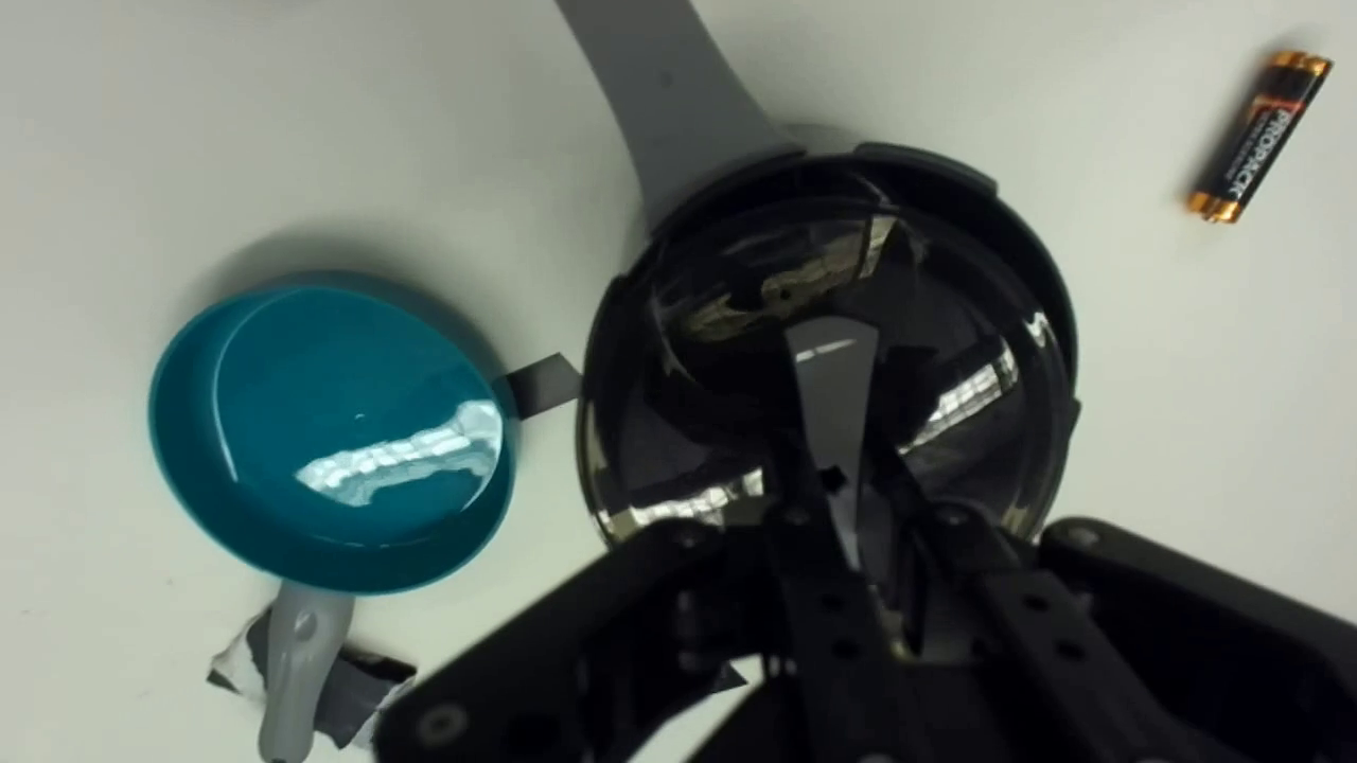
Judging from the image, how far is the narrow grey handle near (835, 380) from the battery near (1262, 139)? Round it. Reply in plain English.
distance from the narrow grey handle near (835, 380) to the battery near (1262, 139) is roughly 17cm
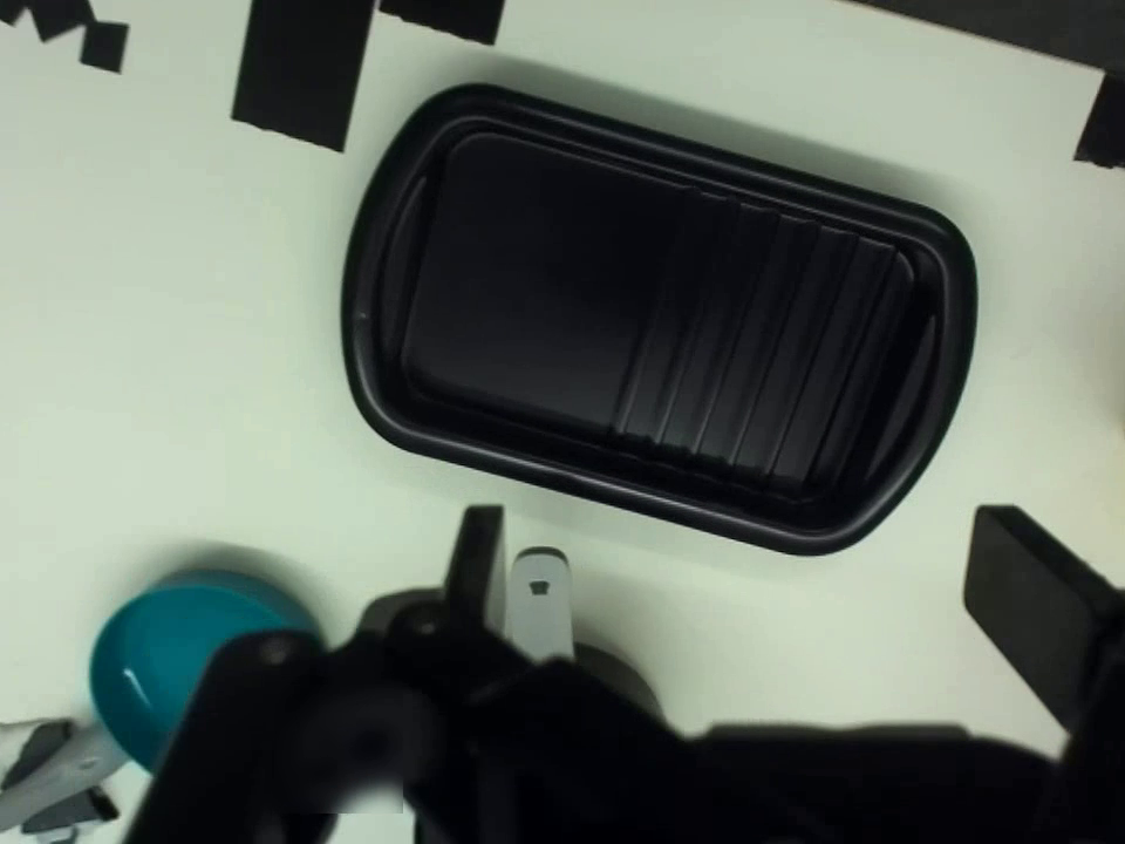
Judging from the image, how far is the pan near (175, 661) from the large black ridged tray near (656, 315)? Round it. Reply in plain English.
distance from the pan near (175, 661) to the large black ridged tray near (656, 315) is roughly 30cm
